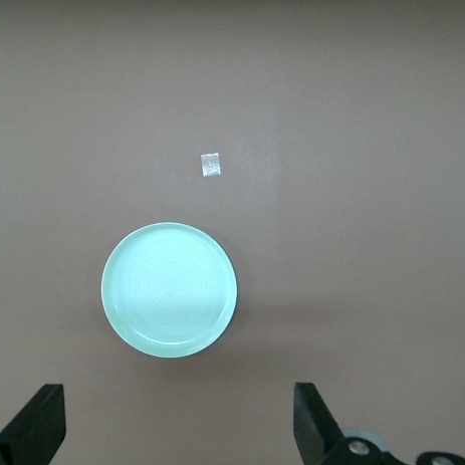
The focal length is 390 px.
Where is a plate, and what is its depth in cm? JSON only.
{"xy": [168, 285], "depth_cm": 54.2}
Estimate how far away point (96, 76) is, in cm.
52.5
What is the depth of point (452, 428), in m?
0.543
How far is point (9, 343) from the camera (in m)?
0.562
